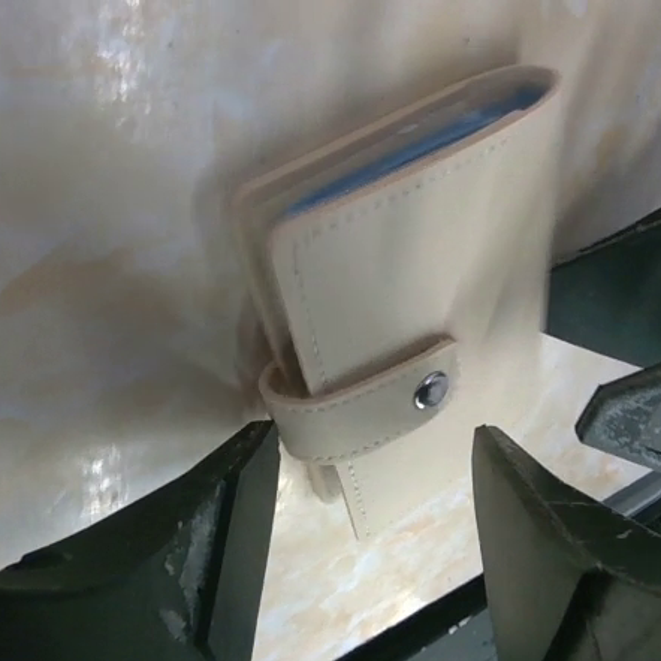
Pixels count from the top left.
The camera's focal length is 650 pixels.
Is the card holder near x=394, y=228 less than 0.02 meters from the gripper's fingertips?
no
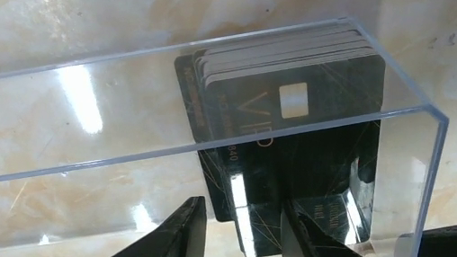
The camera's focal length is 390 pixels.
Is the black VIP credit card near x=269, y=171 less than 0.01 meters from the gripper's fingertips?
no
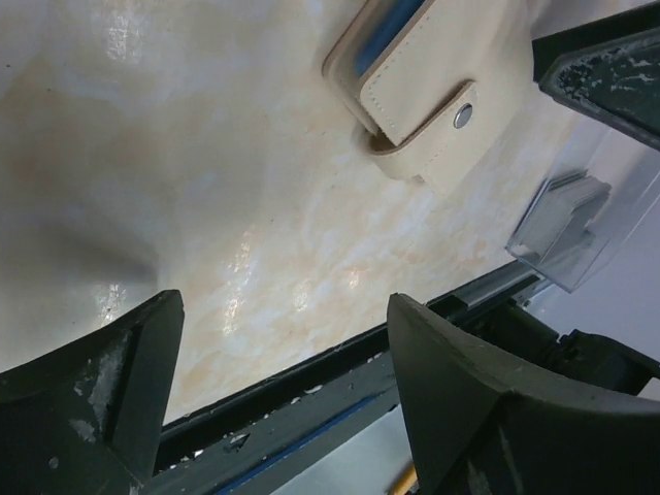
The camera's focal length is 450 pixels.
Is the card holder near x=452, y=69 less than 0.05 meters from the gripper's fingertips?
no
